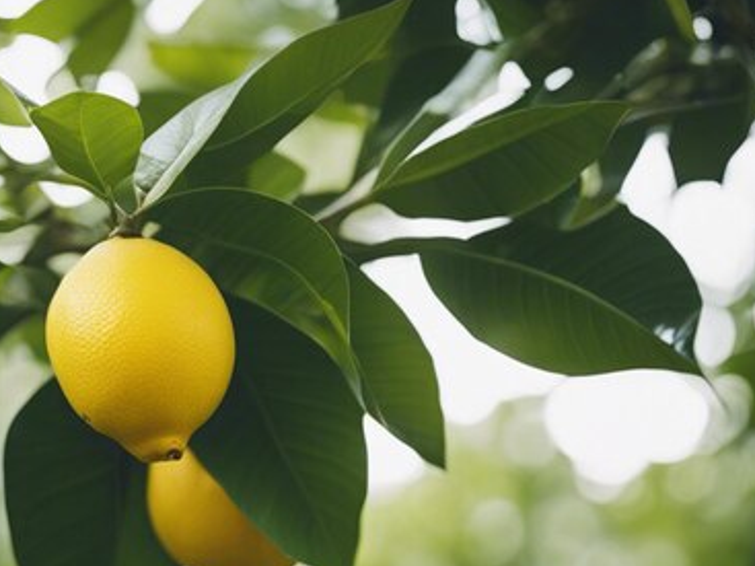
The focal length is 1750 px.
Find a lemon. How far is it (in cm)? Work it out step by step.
Pixel: (140, 344)
Edge pixels: (112, 239), (171, 457)
Span in the image = √((171 − 112)² + (457 − 239)²) = 226 px
True span ≈ 7.8 cm
Depth = focal length × true span ÷ span in the image = 1750 × 7.8 ÷ 226 = 60.4 cm
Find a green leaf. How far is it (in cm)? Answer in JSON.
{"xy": [87, 538], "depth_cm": 71.5}
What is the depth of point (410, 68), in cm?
73.4
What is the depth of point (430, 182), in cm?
64.7
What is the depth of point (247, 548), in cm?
71.6
